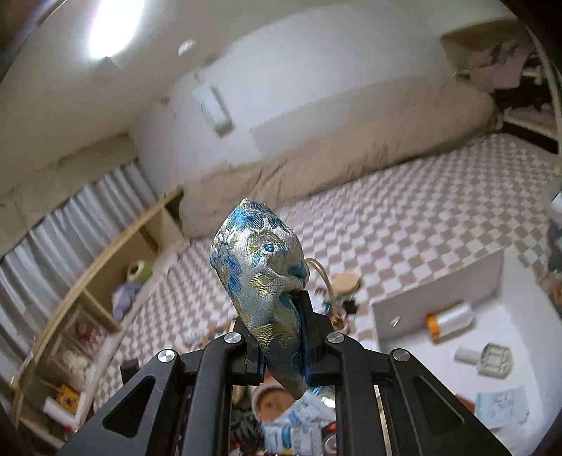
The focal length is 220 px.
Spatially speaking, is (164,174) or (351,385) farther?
(164,174)

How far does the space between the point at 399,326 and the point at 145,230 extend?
1366 mm

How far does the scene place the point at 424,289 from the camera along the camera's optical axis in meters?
0.252

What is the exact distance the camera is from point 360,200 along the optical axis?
748 millimetres

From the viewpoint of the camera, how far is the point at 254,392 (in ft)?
0.905

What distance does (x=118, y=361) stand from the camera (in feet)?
1.720

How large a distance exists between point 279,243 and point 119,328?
0.961m

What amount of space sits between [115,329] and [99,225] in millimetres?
709

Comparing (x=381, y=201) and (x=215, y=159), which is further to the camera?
(x=215, y=159)

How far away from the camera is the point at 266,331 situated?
0.078 meters

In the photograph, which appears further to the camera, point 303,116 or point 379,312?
point 303,116

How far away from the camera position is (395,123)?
31.44 inches

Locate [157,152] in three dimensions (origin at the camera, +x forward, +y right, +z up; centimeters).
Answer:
(122.6, -85.8, 60.1)

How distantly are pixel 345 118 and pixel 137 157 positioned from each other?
1.446 meters

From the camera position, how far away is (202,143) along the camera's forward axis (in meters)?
1.182

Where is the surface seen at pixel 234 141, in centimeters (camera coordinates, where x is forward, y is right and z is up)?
(116.3, -28.2, 58.3)

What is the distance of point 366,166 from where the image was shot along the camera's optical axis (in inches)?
34.42

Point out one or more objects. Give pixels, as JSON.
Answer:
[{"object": "container", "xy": [457, 368]}]
